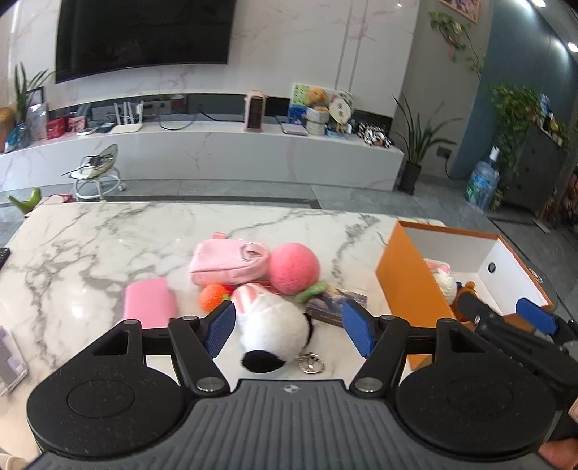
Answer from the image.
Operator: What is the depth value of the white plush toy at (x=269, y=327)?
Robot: Approximately 29.2 cm
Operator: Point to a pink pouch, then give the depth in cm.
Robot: (x=226, y=264), 38.7 cm
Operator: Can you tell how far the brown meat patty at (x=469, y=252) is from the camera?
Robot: No brown meat patty in view
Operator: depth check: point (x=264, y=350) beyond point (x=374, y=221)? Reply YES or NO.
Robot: NO
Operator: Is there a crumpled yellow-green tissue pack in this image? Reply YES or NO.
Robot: NO
